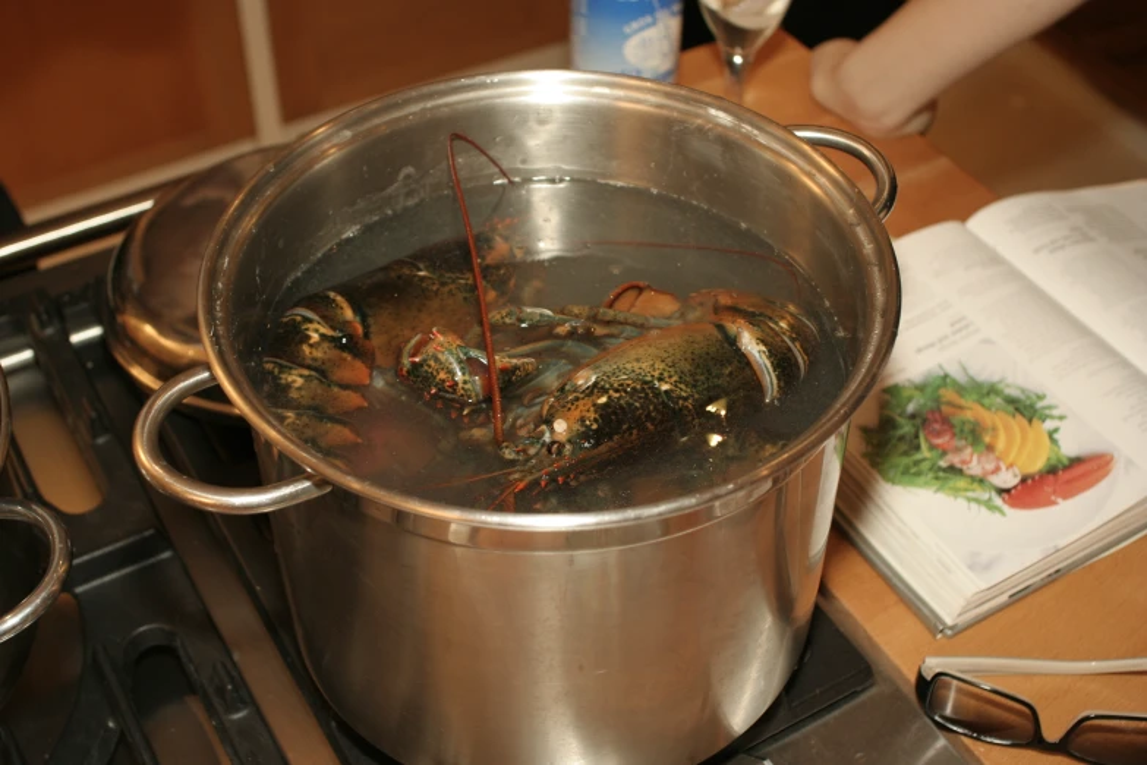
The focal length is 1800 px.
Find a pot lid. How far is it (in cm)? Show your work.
Pixel: (170, 276)
Edges: (141, 384), (205, 170)
Span in the image = √((205 − 141)² + (384 − 170)²) = 223 px
True span ≈ 11.0 cm
Distance = focal length × true span / span in the image = 1800 × 11.0 / 223 = 88.8 cm
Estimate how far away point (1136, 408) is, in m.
0.927
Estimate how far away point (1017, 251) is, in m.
1.016
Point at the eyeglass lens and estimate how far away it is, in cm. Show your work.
Pixel: (980, 712)
Edges: (930, 693), (1034, 733)
Span in the image = √((1034 − 930)² + (733 − 693)²) = 111 px
True span ≈ 5.0 cm
Distance = focal length × true span / span in the image = 1800 × 5.0 / 111 = 81.1 cm
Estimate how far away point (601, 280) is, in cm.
86.3
